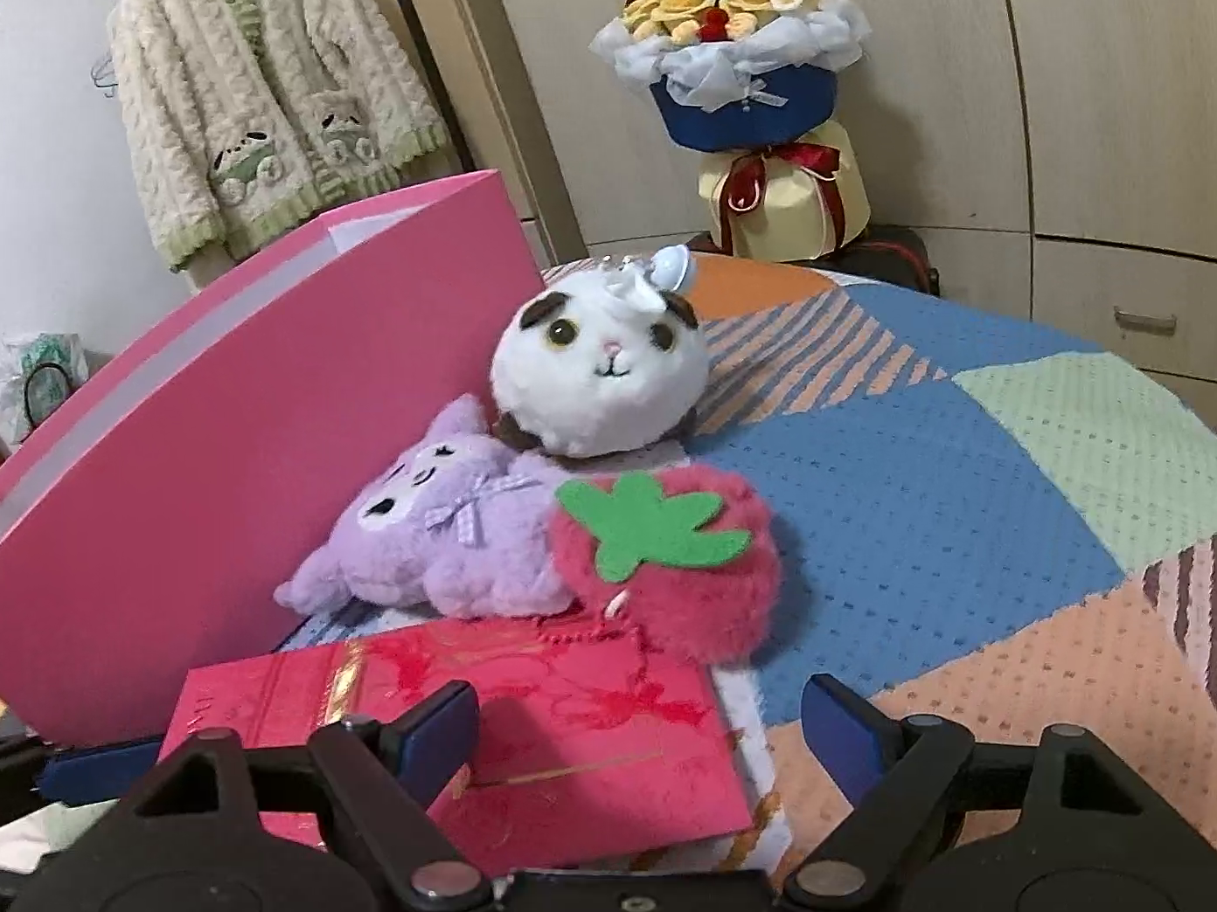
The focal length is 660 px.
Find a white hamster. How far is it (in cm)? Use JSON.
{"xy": [600, 365], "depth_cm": 20.1}
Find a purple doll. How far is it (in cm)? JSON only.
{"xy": [434, 539], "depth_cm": 19.7}
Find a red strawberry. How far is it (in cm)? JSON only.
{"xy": [678, 566], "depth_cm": 15.5}
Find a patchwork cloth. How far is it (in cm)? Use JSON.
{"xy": [940, 497], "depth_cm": 20.0}
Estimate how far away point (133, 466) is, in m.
0.17
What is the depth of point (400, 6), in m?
0.82
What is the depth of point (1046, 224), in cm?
65.3
